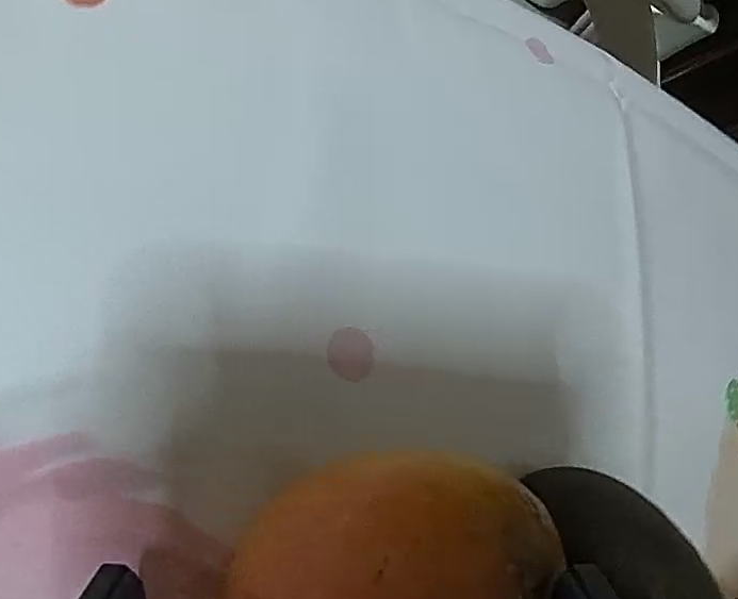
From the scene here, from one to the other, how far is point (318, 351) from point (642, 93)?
0.602 feet

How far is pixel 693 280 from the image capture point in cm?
23.3

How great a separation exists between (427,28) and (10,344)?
5.79 inches

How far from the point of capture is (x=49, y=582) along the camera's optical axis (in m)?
0.110

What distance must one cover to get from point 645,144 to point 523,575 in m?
0.192

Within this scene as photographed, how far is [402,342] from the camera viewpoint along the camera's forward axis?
6.35 inches

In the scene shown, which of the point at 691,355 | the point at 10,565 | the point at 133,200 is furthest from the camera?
the point at 691,355

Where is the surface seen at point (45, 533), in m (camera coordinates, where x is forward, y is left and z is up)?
(0.112, 0.064, -0.044)

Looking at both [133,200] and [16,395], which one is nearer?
[16,395]

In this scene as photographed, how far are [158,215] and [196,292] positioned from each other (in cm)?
1.9

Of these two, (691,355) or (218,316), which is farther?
(691,355)

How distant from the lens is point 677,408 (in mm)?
213

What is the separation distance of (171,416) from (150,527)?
0.92 inches

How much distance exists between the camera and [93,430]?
0.399 ft

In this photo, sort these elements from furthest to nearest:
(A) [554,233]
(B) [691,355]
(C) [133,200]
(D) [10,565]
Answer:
(B) [691,355]
(A) [554,233]
(C) [133,200]
(D) [10,565]

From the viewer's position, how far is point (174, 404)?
13.1cm

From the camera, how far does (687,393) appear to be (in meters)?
0.218

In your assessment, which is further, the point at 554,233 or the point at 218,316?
the point at 554,233

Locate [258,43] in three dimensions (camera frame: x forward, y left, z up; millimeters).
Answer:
(160, 28, 67)

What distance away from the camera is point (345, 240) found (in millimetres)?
159

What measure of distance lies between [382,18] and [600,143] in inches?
3.51

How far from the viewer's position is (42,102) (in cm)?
13.0

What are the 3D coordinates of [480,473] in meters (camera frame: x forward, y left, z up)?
(0.110, -0.020, -0.030)
